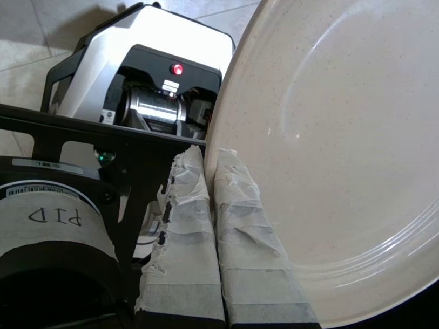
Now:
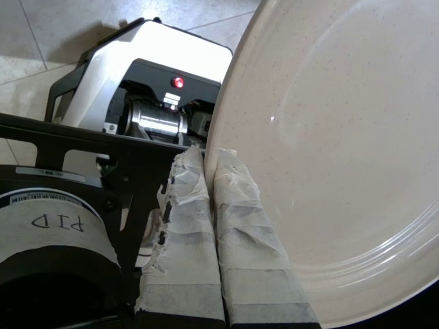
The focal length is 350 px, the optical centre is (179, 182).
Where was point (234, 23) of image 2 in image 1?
[240, 13]
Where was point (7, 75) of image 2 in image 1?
[11, 60]
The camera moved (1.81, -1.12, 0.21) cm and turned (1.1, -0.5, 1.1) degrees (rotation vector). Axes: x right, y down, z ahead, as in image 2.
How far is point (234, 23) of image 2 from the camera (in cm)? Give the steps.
Same point in image 1: (240, 13)
Lens distortion: small
Without the rotation = (240, 13) rotated by (-1.1, 0.5, -1.1) degrees = (239, 20)
Shift in x = 239 − 234 = 5 px, too small to triangulate
Depth by eye ≈ 115.4 cm
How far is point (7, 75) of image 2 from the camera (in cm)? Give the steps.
Same point in image 1: (11, 60)
Lens distortion: small
Without the rotation = (11, 60) rotated by (-1.1, 0.5, -1.1) degrees = (14, 71)
Shift in x = 14 − 7 = 7 px, too small to triangulate
Depth by eye ≈ 97.5 cm
